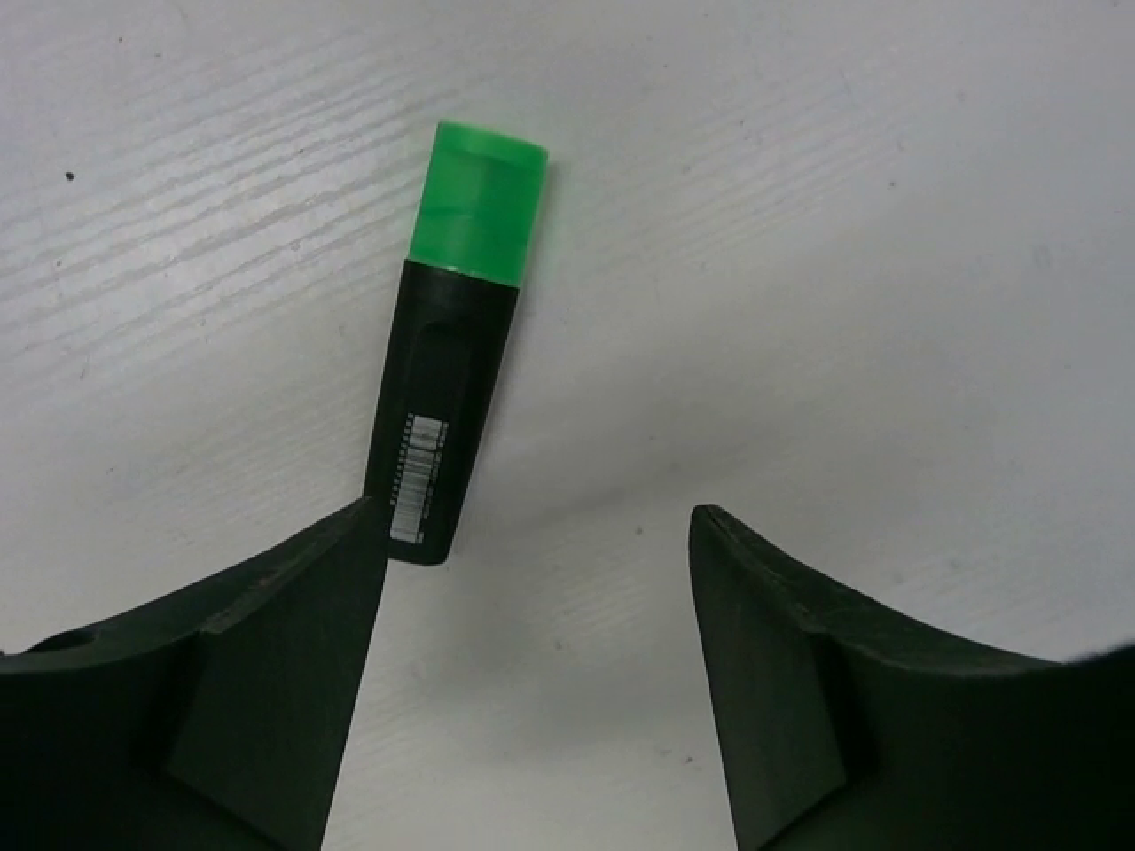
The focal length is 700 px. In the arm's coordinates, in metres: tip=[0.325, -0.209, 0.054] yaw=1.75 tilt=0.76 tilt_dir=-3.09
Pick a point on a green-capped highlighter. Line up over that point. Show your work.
Green-capped highlighter: at (463, 273)
Going straight down, the gripper lands at: (525, 484)
Error right in the image ≈ -0.015 m
Error up in the image ≈ 0.052 m
Image right, in the arm's axes = (cos(yaw), sin(yaw)) = (cos(1.75), sin(1.75)) = (-0.178, 0.984)
Image up, in the arm's axes = (-sin(yaw), cos(yaw)) = (-0.984, -0.178)
Move = error right × image right + error up × image up = -0.015 × (-0.178, 0.984) + 0.052 × (-0.984, -0.178) = (-0.048, -0.024) m
Target = tip + move = (0.325, -0.209) + (-0.048, -0.024) = (0.277, -0.233) m
Distance to move = √((-0.048)² + (-0.024)²) = 0.054 m
Lined up before moving (within 0.02 m)? 0.054 ≥ 0.02, so no
